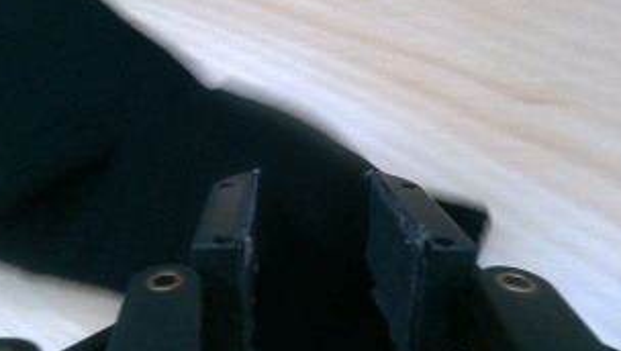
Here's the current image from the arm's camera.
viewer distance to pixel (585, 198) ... 14.0 cm.
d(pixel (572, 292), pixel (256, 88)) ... 11.6 cm.
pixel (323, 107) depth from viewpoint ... 15.6 cm.
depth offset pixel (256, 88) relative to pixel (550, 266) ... 2.8 cm.
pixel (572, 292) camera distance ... 12.7 cm.
